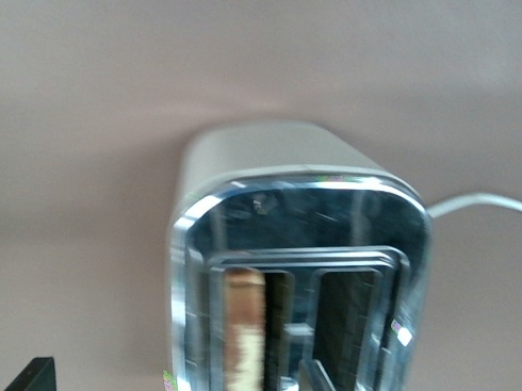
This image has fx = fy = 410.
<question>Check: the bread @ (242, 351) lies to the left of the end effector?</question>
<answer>no</answer>
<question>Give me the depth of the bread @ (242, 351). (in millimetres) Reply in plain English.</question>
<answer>From the lens, the bread @ (242, 351) is about 258mm away.</answer>
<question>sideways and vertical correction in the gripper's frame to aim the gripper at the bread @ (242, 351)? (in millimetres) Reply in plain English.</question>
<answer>The sideways and vertical offset from the gripper's axis to the bread @ (242, 351) is 33mm right and 34mm down.</answer>
